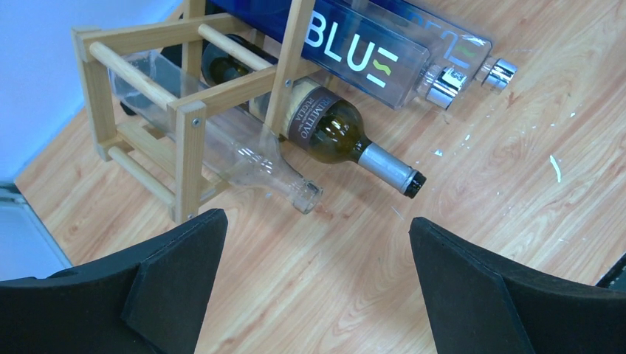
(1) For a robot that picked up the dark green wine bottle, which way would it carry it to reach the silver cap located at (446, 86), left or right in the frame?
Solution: Right.
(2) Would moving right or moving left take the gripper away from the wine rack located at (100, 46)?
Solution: Right.
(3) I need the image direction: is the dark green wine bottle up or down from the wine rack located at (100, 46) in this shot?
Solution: Down.
